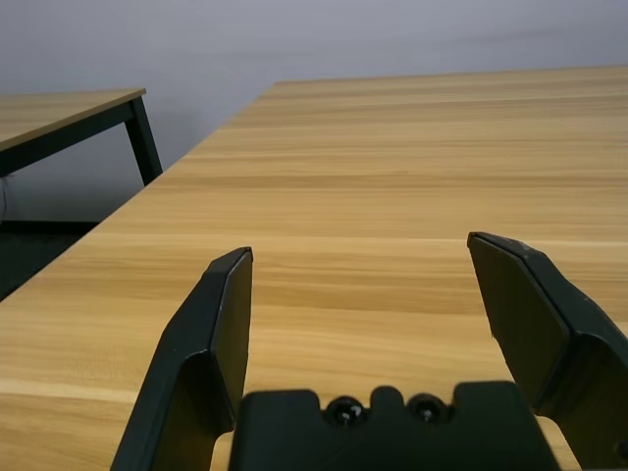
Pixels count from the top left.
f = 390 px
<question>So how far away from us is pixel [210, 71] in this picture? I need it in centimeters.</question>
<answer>106.6cm.</answer>
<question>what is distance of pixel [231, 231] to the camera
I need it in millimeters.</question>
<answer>322mm.</answer>
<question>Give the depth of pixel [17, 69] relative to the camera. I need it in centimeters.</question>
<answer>120.4cm.</answer>
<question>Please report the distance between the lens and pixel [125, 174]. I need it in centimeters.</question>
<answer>136.9cm.</answer>
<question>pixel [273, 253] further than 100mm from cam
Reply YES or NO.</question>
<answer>YES.</answer>
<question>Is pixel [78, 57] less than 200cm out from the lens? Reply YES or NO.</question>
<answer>YES.</answer>
